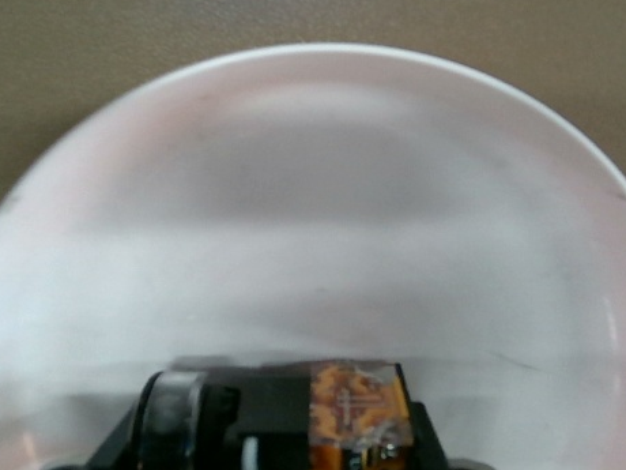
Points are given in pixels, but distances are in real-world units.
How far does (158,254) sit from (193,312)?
0.060ft

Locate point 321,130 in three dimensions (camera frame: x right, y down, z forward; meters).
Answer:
(0.002, -0.025, 0.126)

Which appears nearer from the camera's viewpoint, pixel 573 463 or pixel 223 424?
pixel 223 424

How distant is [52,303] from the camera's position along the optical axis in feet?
0.45

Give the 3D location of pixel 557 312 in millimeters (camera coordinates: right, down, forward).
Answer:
(65, 21, 138)

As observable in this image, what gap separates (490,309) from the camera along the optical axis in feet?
0.46

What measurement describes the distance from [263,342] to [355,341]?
0.082ft

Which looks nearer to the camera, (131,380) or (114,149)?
(114,149)

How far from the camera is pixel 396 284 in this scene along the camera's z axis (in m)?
0.14

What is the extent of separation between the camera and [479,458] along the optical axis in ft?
0.50

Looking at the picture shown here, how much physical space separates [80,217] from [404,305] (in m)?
0.09

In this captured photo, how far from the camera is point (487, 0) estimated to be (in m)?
0.12

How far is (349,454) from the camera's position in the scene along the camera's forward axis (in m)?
0.11

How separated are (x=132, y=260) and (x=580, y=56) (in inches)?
4.83

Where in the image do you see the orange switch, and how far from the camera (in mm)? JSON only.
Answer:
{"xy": [344, 442], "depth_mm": 114}

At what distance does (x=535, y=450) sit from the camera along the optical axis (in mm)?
149

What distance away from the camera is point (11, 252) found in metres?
0.13
